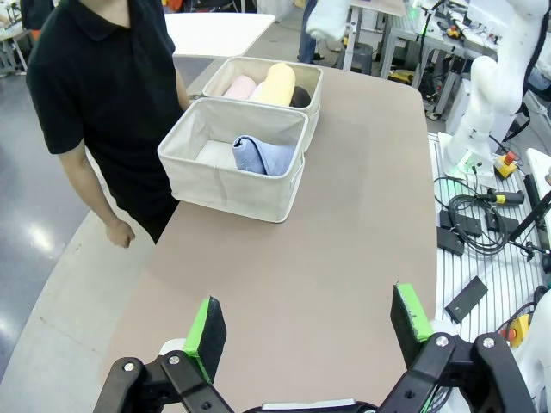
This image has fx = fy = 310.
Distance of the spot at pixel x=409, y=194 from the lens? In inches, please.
About 28.7 in.
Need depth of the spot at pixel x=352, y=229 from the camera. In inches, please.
Roughly 26.3 in from the viewpoint.
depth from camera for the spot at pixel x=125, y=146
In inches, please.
Approximately 28.1 in.
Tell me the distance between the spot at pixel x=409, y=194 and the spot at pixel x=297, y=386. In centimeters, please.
Best guess: 51.8 cm.
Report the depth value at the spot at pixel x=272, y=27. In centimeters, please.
Approximately 341.8 cm.
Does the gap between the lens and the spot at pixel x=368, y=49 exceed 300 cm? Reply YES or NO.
NO
